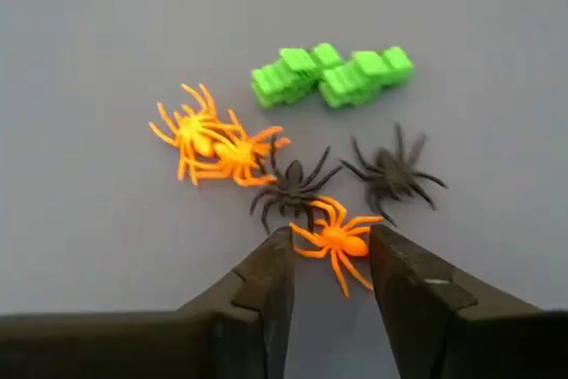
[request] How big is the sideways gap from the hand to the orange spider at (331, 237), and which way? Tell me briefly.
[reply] That's 0.1cm to the right.
